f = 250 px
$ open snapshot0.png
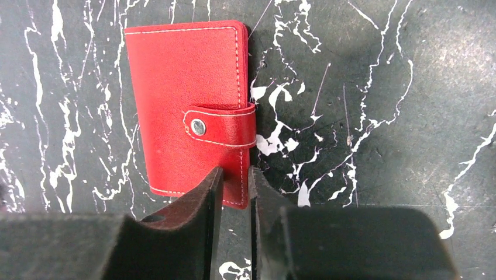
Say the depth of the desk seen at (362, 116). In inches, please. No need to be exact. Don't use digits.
five inches
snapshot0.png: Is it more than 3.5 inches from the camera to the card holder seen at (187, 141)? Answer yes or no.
yes
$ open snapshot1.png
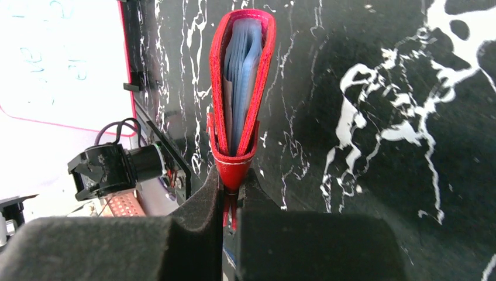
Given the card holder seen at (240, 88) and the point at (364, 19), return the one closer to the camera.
the card holder seen at (240, 88)
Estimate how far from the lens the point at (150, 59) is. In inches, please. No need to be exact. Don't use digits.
seventeen inches
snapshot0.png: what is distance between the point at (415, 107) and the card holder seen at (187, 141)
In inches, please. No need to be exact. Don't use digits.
five inches
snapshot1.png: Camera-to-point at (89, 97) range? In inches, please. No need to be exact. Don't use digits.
twenty inches
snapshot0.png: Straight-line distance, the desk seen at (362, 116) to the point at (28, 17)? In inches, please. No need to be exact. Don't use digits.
ten inches
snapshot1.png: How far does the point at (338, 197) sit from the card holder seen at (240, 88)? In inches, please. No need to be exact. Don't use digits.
four inches
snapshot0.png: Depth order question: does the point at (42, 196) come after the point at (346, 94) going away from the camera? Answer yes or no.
yes
